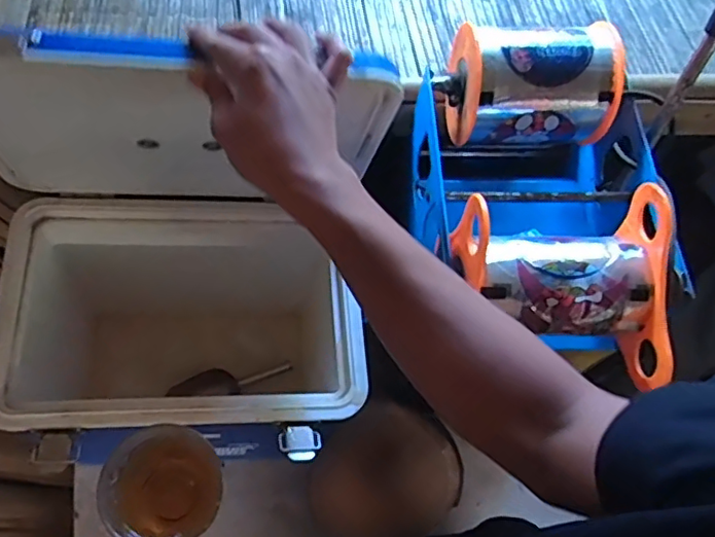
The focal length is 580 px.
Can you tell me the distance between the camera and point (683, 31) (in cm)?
77.7

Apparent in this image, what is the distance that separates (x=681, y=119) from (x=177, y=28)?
631mm

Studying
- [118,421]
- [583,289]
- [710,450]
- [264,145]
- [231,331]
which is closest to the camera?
[710,450]

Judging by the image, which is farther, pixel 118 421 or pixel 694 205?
pixel 694 205

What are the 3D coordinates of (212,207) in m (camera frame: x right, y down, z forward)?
(-0.164, -0.069, 0.650)

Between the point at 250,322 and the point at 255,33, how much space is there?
1.712 feet

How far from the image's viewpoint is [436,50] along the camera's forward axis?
0.712 metres

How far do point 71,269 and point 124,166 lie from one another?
28.9cm

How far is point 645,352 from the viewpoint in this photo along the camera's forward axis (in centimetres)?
50.0

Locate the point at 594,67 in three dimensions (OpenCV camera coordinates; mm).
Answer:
(221, -189, 566)

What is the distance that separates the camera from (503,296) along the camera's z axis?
1.537ft

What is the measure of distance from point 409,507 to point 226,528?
0.824ft

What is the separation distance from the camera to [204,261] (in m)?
0.878

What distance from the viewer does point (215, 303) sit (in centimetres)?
87.4

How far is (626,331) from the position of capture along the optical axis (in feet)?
1.662

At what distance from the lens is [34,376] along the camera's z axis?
2.586 feet

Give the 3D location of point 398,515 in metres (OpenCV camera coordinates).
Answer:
(0.056, 0.340, 0.802)

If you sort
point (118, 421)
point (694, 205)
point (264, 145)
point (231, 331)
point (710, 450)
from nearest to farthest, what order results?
point (710, 450), point (264, 145), point (118, 421), point (231, 331), point (694, 205)

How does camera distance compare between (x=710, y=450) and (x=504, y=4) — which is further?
(x=504, y=4)

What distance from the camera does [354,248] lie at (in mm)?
376

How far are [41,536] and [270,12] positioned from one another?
31.75 inches

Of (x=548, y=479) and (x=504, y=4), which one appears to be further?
(x=504, y=4)

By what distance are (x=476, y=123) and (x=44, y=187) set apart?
0.457 meters
